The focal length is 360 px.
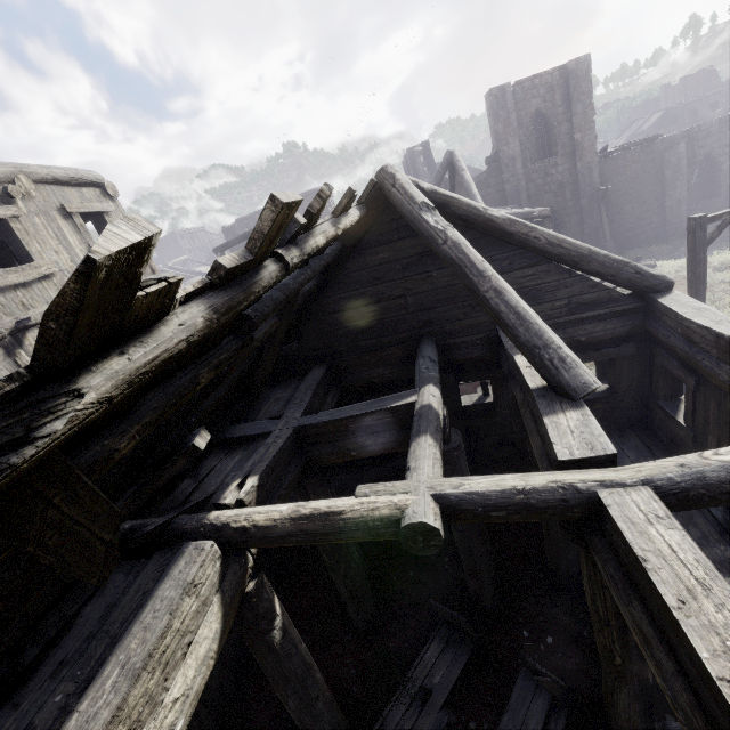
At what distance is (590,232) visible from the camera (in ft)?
83.6

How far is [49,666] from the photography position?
3.08 meters

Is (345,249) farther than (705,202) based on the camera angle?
No

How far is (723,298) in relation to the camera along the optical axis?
50.1 feet

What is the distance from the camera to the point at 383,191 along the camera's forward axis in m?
6.12

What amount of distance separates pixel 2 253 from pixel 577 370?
12564 millimetres

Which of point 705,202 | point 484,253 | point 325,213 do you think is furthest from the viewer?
point 325,213

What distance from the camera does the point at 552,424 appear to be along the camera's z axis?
3.98 metres

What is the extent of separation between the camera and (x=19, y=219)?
25.1ft

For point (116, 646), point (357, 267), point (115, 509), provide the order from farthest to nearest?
1. point (357, 267)
2. point (116, 646)
3. point (115, 509)

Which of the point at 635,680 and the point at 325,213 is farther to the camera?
the point at 325,213

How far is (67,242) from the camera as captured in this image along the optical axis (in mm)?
8461

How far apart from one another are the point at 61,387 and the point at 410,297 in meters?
6.34

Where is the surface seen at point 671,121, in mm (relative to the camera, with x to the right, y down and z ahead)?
(38833, -30878, 46281)

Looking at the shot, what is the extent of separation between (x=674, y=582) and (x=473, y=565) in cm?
464

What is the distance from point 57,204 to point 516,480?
11.0 meters

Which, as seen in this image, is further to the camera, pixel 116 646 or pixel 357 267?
pixel 357 267

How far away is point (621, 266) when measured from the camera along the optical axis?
626cm

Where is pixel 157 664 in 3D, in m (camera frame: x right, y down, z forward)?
(-1.62, 2.35, 2.86)

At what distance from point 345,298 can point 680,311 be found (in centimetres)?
562

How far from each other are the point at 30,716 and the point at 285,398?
4827mm

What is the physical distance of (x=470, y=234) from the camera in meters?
6.59

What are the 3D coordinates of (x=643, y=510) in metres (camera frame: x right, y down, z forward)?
(2.14, 1.12, 2.80)
